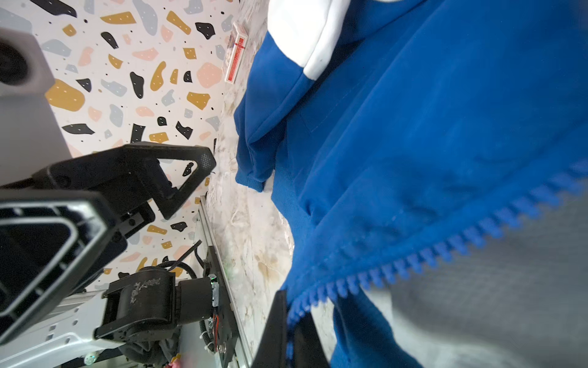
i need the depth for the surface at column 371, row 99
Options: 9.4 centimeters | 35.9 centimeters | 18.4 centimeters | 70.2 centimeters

9.4 centimeters

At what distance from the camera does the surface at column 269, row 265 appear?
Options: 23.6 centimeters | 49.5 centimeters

23.6 centimeters

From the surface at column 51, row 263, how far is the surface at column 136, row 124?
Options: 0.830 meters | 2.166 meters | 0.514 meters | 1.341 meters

0.514 meters

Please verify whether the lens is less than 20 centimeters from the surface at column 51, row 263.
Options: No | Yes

Yes

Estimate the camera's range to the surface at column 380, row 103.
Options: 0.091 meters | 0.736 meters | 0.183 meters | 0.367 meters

0.091 meters

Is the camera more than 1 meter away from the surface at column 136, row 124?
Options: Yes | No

No

